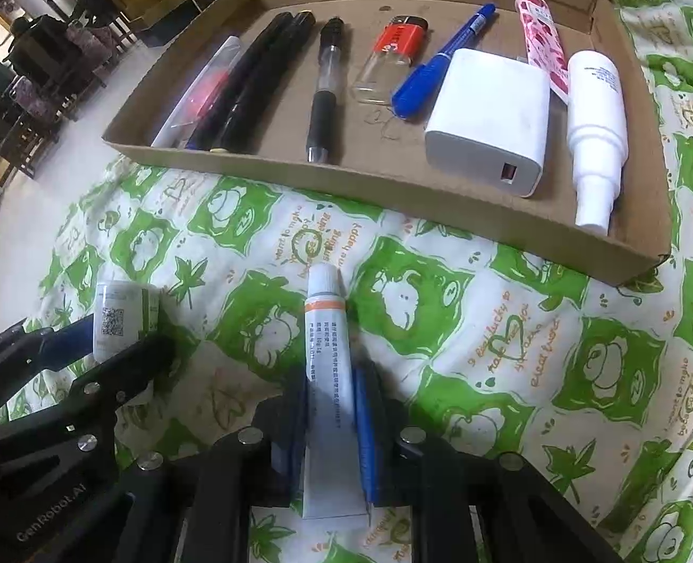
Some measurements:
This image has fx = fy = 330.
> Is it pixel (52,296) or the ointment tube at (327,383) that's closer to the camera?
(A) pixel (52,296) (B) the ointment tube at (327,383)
(B)
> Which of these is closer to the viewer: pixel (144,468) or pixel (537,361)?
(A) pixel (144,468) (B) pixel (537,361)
(A)
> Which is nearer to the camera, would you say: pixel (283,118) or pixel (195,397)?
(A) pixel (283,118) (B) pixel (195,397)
(B)
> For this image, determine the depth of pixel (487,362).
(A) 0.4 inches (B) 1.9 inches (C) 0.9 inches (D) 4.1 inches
(D)
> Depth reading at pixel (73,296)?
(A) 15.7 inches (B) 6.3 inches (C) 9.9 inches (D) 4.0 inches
(B)
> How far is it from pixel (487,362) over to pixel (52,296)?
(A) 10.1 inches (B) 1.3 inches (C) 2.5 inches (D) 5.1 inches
(A)
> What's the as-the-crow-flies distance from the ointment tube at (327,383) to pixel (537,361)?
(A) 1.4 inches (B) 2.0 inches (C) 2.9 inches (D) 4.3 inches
(C)
